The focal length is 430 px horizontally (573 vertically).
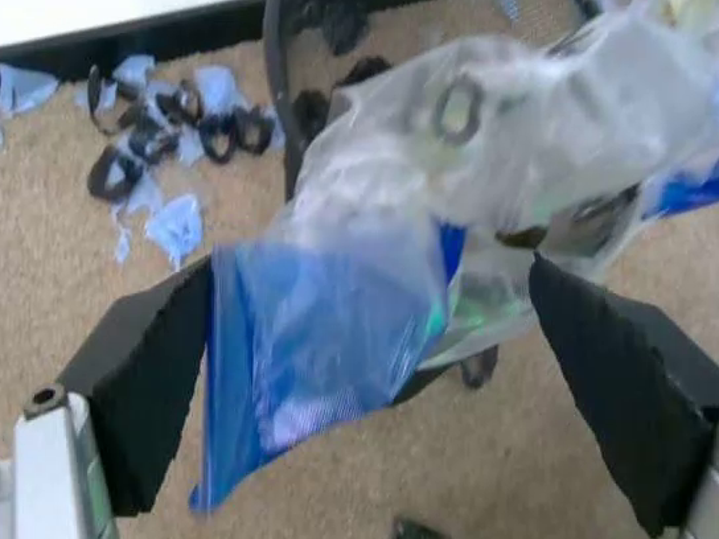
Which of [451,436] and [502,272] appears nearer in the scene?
[502,272]

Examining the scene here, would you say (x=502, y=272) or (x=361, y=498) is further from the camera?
(x=361, y=498)

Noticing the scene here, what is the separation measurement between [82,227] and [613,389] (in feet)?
1.664

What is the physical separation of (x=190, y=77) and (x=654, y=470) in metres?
0.563

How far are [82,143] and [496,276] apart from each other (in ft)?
1.600

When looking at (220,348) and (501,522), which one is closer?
(220,348)

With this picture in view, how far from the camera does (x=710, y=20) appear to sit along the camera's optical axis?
2.179 feet

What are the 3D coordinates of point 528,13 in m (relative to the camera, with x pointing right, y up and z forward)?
(0.273, 0.312, 0.711)

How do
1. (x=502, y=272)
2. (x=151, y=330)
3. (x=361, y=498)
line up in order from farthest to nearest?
(x=361, y=498) > (x=502, y=272) > (x=151, y=330)

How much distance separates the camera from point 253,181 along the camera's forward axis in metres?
0.508

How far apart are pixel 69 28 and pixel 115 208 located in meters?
0.160

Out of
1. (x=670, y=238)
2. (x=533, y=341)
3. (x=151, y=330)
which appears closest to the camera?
(x=151, y=330)

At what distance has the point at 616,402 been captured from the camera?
0.096 m

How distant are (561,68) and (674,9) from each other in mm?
692

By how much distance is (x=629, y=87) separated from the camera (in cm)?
15.8

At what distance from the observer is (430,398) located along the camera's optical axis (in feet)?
1.517

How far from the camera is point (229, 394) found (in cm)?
12.9

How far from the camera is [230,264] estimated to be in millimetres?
127

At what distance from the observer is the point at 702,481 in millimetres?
76

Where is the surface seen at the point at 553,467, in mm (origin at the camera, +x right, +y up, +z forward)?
(204, -157, 460)

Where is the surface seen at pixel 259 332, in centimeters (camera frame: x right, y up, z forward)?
(-3.0, -1.4, 12.9)

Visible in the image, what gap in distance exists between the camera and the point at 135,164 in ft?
1.576

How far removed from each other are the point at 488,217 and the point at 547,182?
0.025m
